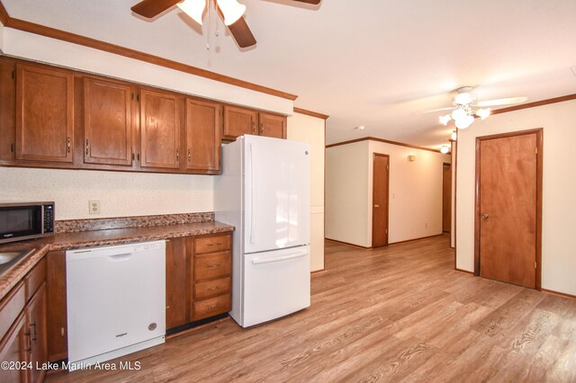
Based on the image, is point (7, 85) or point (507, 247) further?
point (507, 247)

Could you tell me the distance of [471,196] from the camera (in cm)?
401

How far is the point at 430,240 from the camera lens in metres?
6.58

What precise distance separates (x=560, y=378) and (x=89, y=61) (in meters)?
4.31

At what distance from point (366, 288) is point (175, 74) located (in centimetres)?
339

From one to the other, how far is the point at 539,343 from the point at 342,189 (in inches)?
167

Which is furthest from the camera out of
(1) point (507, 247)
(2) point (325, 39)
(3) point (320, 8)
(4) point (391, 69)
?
(1) point (507, 247)

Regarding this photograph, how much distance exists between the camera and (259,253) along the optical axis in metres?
2.45

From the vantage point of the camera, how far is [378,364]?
6.45 feet

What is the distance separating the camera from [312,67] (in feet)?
8.20

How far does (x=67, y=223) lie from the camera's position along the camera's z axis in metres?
2.28

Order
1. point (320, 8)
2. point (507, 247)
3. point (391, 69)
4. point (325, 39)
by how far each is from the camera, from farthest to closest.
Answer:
point (507, 247), point (391, 69), point (325, 39), point (320, 8)

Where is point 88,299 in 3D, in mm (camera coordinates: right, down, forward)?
(-1450, 789, 1867)

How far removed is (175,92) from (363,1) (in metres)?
1.83

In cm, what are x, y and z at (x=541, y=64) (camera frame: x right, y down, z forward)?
(235, -118, 238)

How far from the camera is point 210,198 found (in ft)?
10.0

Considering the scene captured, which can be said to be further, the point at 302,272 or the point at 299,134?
the point at 299,134

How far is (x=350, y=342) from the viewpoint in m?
2.23

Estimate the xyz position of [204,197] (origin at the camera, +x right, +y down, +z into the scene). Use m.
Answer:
(-0.98, 0.07, 3.02)

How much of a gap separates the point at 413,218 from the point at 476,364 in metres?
4.87

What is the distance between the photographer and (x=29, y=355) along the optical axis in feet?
4.74

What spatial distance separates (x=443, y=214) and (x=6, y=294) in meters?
8.41

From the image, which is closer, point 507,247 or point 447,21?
point 447,21
